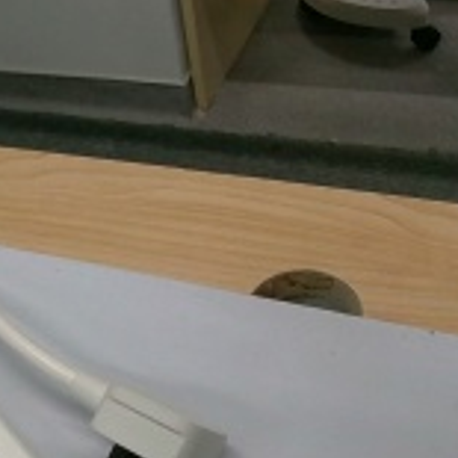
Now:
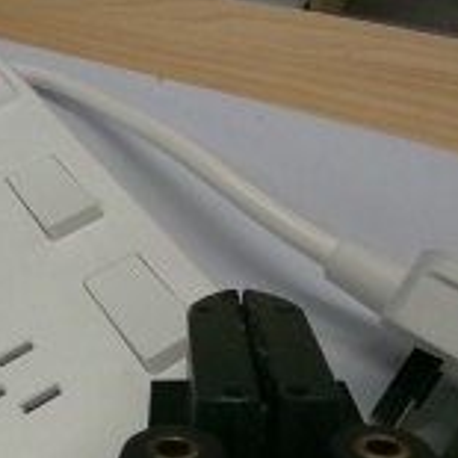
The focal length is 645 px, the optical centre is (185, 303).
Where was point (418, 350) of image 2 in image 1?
[118, 441]
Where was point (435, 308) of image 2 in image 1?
[114, 418]
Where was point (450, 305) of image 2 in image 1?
[121, 416]
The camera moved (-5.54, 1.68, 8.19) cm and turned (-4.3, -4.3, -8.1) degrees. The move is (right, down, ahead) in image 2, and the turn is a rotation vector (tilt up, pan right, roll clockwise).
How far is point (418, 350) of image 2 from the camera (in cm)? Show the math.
Match in image 1: (118, 441)
Lens distortion: small
Without the rotation = (118, 441) rotated by (4.3, 4.3, 8.1) degrees = (152, 383)
Parallax in x = 152 - 418 = -266 px
Pixels from centre = 152 - 185 = -33 px
Depth = (focal length * move right - pixels from centre * move ahead) / parallax = (645 * (-5.54) - (-33) * 8.19) / (-266) = (-3573.3 - (-270.27)) / (-266) = -3303.03 / (-266) = 12.4 cm
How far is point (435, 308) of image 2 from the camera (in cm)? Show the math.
Match in image 1: (114, 418)
Lens distortion: small
Without the rotation = (114, 418) rotated by (4.3, 4.3, 8.1) degrees = (151, 361)
Parallax in x = 151 - 435 = -284 px
Pixels from centre = 151 - 185 = -34 px
Depth = (focal length * move right - pixels from centre * move ahead) / parallax = (645 * (-5.54) - (-34) * 8.19) / (-284) = (-3573.3 - (-278.46)) / (-284) = -3294.84 / (-284) = 11.6 cm
